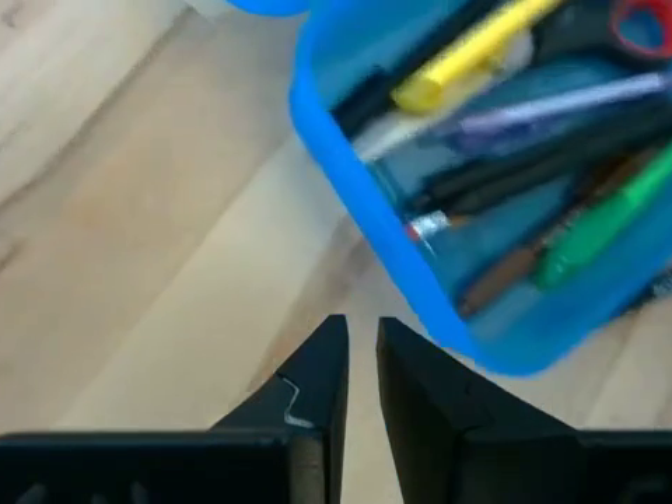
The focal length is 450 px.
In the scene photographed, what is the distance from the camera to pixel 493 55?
7.23 inches

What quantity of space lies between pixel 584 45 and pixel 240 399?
0.676 feet

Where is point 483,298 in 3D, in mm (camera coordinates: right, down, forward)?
(59, 19, 184)

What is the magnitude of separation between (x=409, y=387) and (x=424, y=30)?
0.523ft

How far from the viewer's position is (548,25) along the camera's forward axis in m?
0.195

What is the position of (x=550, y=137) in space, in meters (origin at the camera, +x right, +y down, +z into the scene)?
(0.091, -0.048, 0.195)

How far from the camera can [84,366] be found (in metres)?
0.146

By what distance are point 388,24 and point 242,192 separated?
0.295 feet

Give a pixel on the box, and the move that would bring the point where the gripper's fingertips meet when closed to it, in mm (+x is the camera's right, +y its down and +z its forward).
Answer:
(353, 168), offset (-1, -45, 27)

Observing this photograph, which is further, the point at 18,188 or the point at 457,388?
the point at 18,188

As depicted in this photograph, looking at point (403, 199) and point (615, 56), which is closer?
point (403, 199)

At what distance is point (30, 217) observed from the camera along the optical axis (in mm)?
144

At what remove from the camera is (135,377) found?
0.492 ft

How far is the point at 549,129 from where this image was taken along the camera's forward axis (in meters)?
0.199

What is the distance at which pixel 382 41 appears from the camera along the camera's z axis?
18.1 cm

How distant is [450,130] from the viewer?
0.609ft

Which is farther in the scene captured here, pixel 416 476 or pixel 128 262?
pixel 128 262

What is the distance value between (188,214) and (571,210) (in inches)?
6.26
